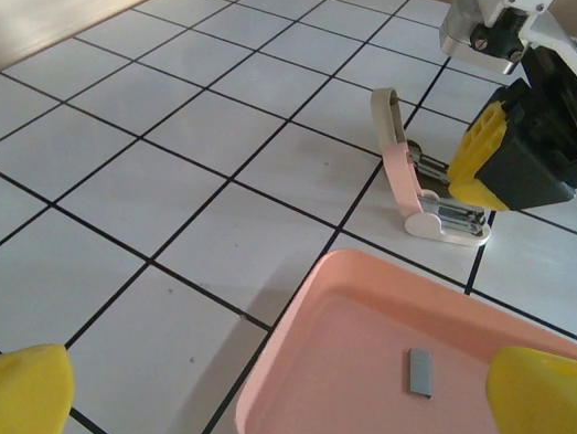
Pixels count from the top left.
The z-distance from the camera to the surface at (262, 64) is 0.49 metres.
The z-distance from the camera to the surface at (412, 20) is 0.60 metres.
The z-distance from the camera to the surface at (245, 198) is 0.35 metres.
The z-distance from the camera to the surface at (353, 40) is 0.55 metres.
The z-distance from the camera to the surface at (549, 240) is 0.35 metres.
